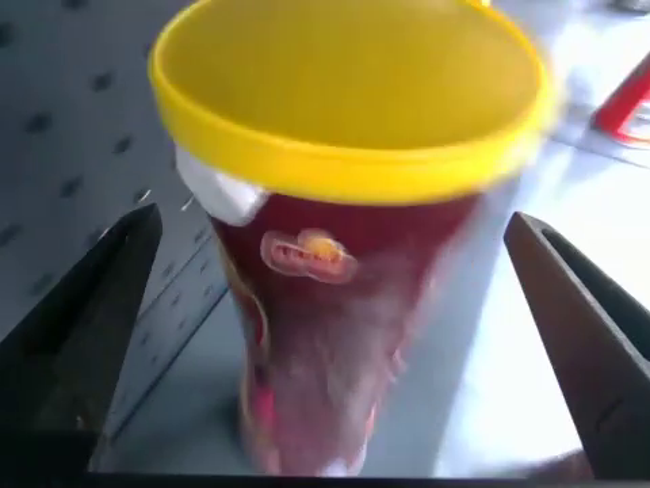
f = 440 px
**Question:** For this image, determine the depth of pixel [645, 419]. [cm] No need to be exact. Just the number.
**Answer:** 8

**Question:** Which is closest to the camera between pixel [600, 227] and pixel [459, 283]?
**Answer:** pixel [459, 283]

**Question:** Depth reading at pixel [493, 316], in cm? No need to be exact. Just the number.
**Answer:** 31

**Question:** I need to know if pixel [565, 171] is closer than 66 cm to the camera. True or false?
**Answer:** True.

